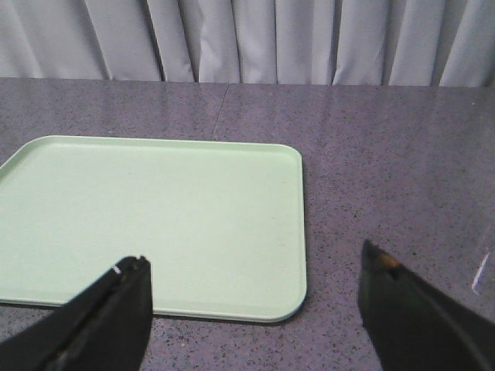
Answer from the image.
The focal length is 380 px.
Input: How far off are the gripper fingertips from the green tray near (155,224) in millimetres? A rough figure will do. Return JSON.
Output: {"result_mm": 301}
